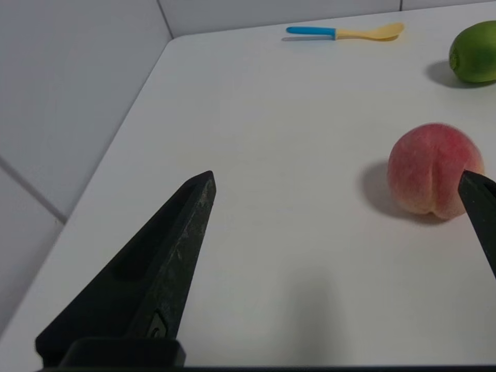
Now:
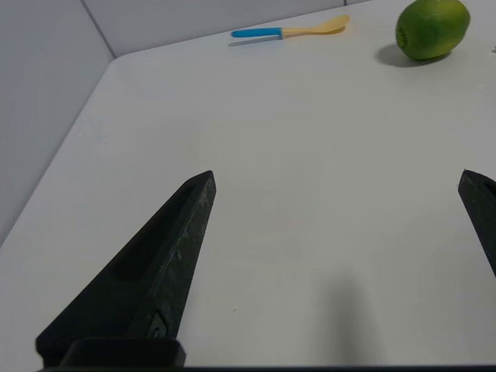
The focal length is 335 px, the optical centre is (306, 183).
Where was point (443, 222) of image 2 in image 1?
[470, 250]
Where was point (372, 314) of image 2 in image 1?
[393, 324]
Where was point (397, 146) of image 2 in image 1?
hidden
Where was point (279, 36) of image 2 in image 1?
[333, 37]
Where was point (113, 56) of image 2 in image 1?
[171, 36]
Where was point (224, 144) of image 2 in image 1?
[271, 141]
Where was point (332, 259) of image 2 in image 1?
[362, 268]
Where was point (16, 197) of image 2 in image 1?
[82, 165]
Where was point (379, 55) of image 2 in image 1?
[429, 71]
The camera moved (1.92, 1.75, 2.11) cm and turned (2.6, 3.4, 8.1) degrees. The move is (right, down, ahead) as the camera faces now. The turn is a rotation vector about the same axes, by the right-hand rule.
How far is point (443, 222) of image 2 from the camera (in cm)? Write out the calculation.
Match in image 1: (470, 250)
Lens distortion: small
With the camera's turn undone = (470, 250) rotated by (-2.6, -3.4, -8.1) degrees = (456, 242)
Disparity in y = 242 − 222 = 20 px
Pixels from centre = 242 − 183 = 59 px
Depth = (focal length × move down − pixels from centre × move ahead) ÷ disparity = (335 × 1.75 − 59 × 2.11) ÷ 20 = (586.25 − 124.49) ÷ 20 = 461.76 ÷ 20 = 23.1 cm
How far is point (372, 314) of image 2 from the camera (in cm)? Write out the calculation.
Match in image 1: (393, 324)
Lens distortion: small
With the camera's turn undone = (393, 324) rotated by (-2.6, -3.4, -8.1) degrees = (394, 327)
Disparity in x = 394 − 372 = 22 px
Pixels from centre = 394 − 306 = 88 px
Depth = (focal length × move right − pixels from centre × move ahead) ÷ disparity = (335 × 1.92 − 88 × 2.11) ÷ 22 = (643.2 − 185.68) ÷ 22 = 457.52 ÷ 22 = 20.8 cm
